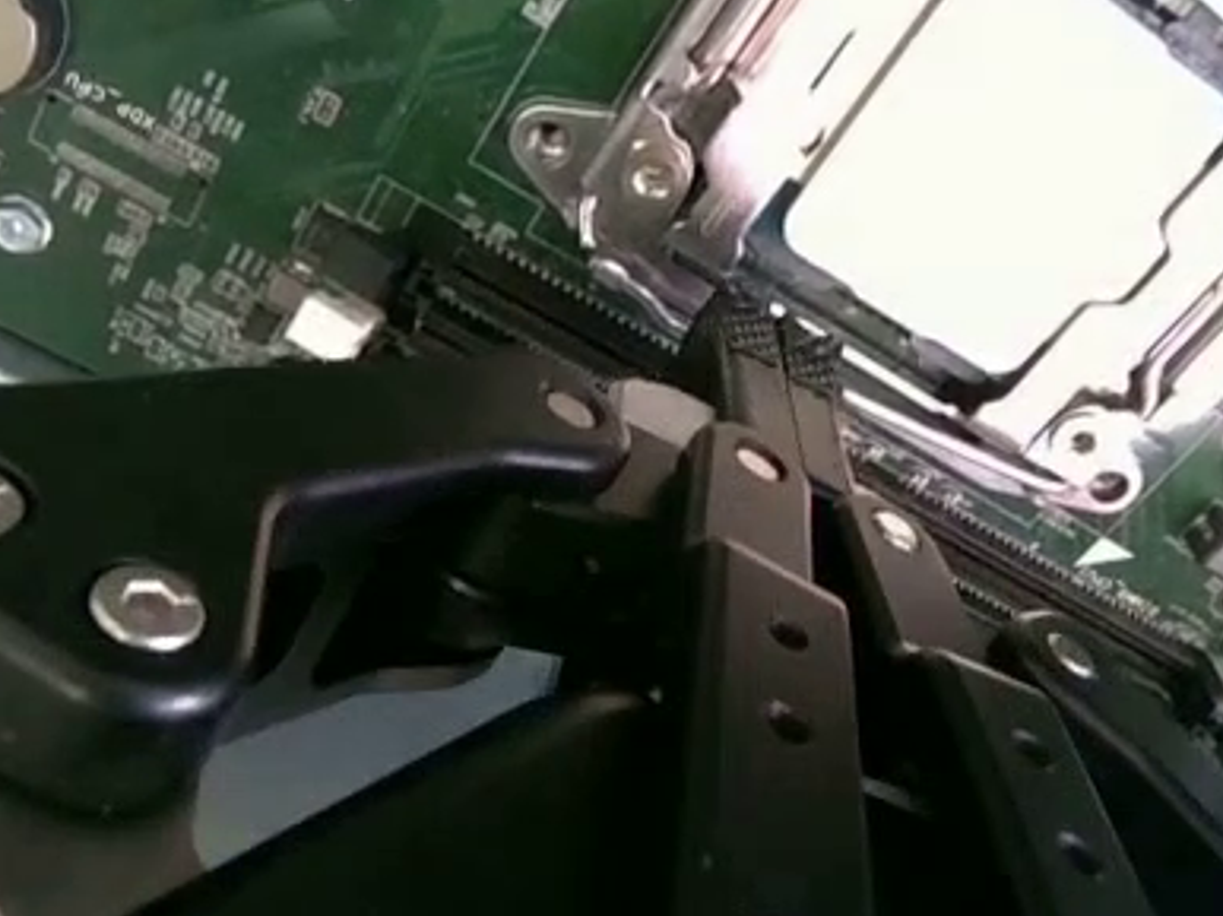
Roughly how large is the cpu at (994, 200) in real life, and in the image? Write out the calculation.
Physical span ≈ 4.3 cm
Opposite edges: (904, 324), (1129, 17)
Span in the image = √((1129 − 904)² + (324 − 17)²) = 381 px
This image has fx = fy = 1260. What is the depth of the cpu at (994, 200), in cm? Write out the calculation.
Distance from the camera = focal length × physical span ÷ span in the image = 1260 × 4.3 ÷ 381 = 14.2 cm
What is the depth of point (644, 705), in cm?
9.1
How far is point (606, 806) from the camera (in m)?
0.08
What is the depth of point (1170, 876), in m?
0.10
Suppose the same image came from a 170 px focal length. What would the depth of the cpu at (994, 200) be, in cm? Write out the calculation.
Distance from the camera = focal length × physical span ÷ span in the image = 170 × 4.3 ÷ 381 = 1.9 cm
